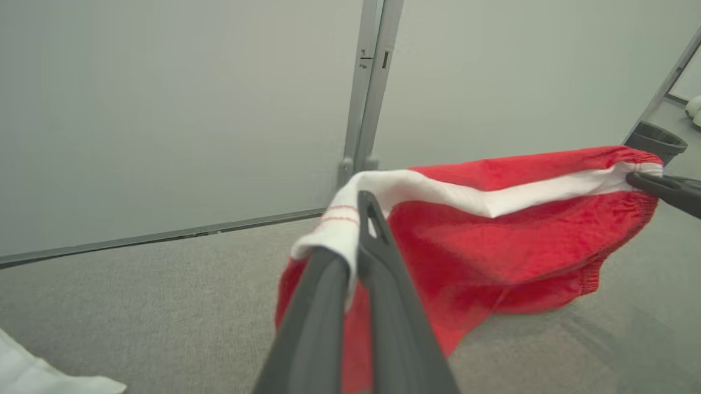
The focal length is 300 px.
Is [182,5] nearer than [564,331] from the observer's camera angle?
No

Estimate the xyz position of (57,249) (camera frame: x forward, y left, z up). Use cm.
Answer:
(62.3, 64.7, -11.7)

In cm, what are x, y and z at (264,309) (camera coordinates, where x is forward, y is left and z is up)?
(27.8, 8.1, -10.5)

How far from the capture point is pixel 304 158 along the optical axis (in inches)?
27.78

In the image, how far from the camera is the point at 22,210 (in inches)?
21.74

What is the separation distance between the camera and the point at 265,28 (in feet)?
1.662

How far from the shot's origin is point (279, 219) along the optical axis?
0.778 m

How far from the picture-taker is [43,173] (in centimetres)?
52.5

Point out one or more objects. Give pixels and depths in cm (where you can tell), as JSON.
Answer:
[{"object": "metal post", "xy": [376, 80], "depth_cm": 64.0}, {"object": "white band", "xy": [492, 196]}]

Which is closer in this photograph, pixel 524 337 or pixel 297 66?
pixel 524 337

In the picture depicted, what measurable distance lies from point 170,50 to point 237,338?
0.479m

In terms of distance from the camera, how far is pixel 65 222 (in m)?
0.599

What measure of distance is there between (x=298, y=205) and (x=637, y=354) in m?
0.674

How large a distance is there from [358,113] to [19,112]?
618 mm

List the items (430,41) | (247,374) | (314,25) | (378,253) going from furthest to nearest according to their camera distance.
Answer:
(430,41) → (314,25) → (247,374) → (378,253)

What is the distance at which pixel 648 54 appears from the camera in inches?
32.64

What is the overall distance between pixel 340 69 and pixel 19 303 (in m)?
0.575

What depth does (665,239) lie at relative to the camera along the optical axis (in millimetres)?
507
